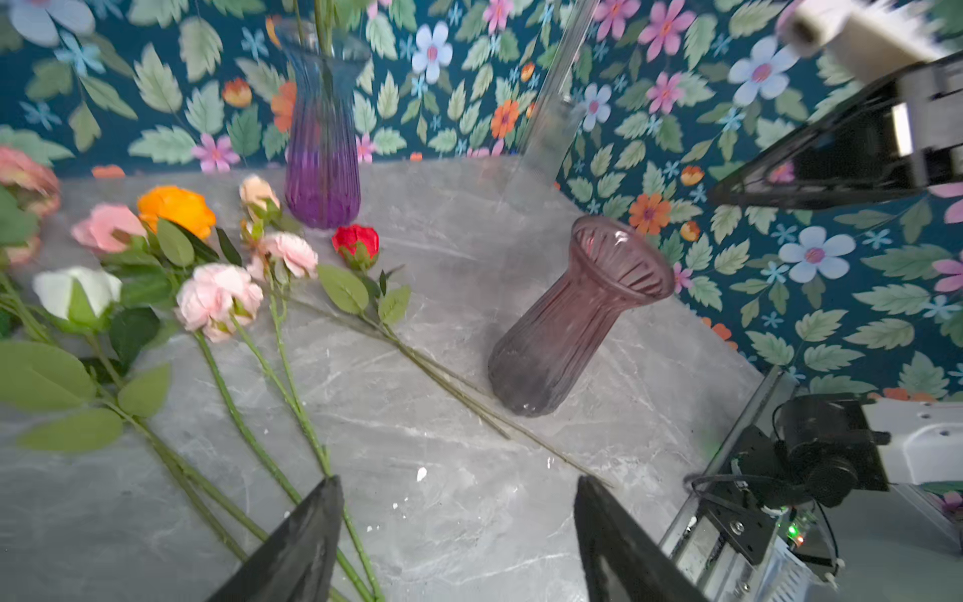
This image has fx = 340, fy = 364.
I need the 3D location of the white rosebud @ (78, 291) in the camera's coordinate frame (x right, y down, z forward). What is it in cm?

(-35.4, -1.2, 30.8)

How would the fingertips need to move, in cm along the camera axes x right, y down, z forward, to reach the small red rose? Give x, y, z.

(-14.4, -13.1, 36.3)

